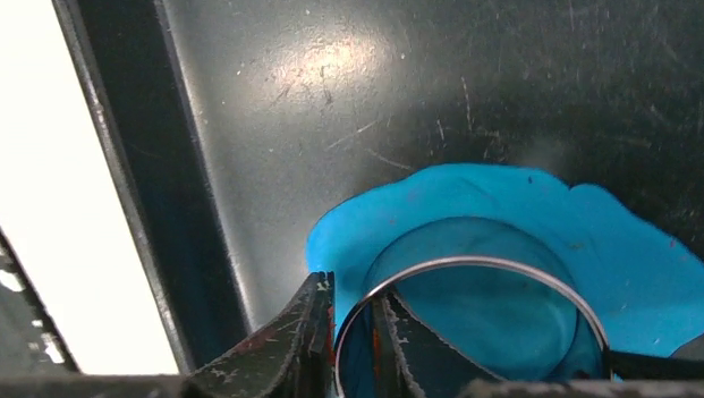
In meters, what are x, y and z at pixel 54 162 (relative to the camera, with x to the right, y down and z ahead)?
(-0.102, -0.012, 0.170)

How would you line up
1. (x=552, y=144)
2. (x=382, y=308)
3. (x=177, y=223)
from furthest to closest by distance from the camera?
(x=177, y=223), (x=552, y=144), (x=382, y=308)

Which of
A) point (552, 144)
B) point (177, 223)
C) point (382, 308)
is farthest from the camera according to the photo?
point (177, 223)

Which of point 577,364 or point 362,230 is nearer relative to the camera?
point 577,364

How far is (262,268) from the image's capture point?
16.4cm

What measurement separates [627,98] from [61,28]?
0.164m

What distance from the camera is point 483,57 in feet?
0.423

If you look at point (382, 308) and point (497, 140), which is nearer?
point (382, 308)

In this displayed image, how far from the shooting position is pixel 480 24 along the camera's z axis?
12.7cm

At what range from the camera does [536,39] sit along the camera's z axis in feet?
0.409

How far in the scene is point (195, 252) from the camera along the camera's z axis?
6.41 inches

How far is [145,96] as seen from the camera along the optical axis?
15.4cm

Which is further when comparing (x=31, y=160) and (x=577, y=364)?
(x=31, y=160)

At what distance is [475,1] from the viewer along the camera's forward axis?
0.411ft

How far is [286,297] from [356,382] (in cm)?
4.6

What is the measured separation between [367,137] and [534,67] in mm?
49

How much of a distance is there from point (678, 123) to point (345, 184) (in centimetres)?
9.1

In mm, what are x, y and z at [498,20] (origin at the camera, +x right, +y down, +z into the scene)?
(37, -45, 125)

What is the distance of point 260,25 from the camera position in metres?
0.139

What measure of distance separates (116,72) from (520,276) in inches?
5.25

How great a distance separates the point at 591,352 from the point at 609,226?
3.6 cm

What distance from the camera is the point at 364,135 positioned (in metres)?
0.143

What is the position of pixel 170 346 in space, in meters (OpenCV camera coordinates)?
(-0.069, 0.056, 0.185)
